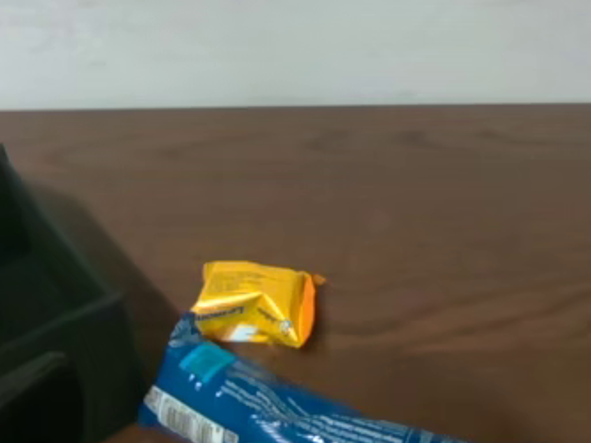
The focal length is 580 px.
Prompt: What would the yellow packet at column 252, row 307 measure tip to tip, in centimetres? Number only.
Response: 6

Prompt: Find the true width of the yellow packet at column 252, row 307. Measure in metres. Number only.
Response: 0.04

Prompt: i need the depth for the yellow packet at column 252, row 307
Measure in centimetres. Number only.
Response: 31

